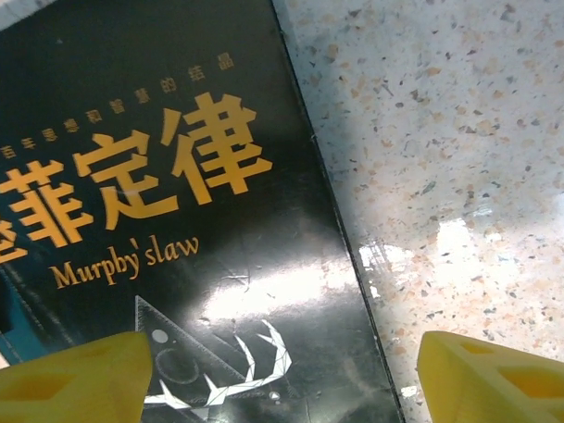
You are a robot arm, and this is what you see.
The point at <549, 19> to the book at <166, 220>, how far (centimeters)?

11.4 cm

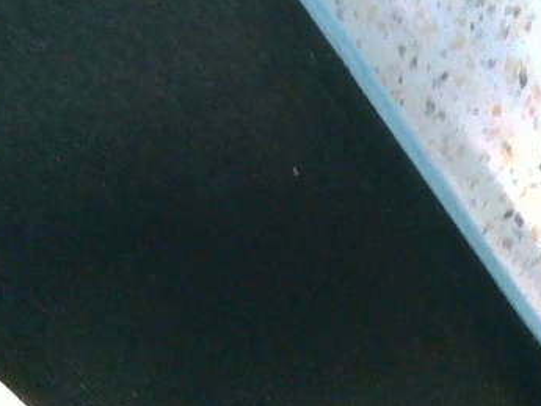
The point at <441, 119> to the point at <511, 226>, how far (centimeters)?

3.1 cm

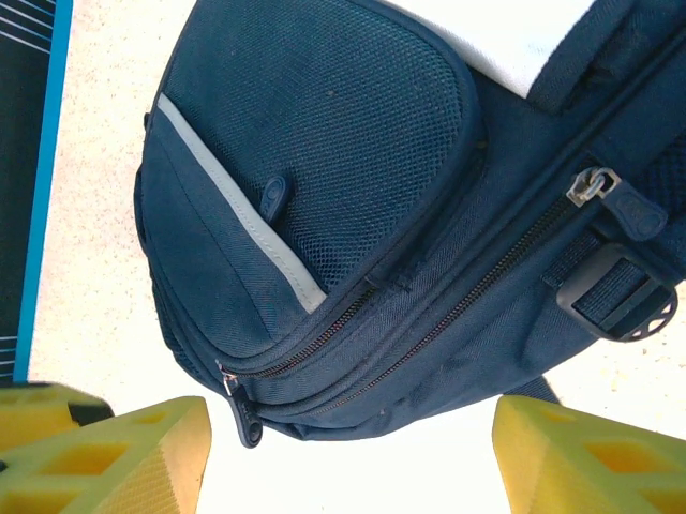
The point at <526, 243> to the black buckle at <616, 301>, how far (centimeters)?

3.4 cm

